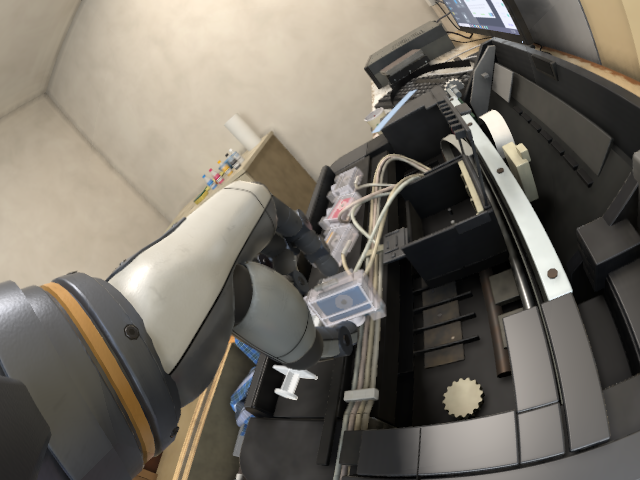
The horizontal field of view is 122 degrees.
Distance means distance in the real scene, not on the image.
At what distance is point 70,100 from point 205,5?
1517mm

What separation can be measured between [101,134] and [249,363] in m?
2.442

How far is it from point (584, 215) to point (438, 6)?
146.2 cm

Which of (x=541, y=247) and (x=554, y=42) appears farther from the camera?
(x=554, y=42)

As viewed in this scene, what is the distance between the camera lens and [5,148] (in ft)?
4.203

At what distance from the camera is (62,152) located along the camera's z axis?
5.674ft

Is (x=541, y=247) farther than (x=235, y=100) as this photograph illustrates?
No

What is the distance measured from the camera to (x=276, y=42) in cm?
140.3

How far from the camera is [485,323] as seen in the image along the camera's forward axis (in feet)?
0.633

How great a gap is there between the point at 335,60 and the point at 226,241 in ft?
5.474

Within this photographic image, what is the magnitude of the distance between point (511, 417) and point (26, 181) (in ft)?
8.680

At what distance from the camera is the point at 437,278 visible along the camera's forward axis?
22.4 centimetres

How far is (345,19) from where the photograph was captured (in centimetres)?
127.4

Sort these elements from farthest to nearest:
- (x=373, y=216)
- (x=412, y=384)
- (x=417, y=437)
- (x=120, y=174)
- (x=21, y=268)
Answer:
(x=120, y=174) → (x=21, y=268) → (x=373, y=216) → (x=412, y=384) → (x=417, y=437)

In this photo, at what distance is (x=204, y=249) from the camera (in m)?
0.088

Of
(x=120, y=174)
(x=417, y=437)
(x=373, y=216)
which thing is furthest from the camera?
(x=120, y=174)

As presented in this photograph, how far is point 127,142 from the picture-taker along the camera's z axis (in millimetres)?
1949

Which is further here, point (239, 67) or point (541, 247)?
point (239, 67)

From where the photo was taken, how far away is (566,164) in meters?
0.157

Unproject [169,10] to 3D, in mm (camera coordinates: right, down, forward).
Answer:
(-910, -1388, 1275)

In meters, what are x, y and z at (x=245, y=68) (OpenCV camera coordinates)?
(-0.437, -1.006, 1.524)

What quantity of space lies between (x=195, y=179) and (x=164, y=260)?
7.468 feet

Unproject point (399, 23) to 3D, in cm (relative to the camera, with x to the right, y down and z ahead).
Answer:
(41.5, -113.0, 124.3)
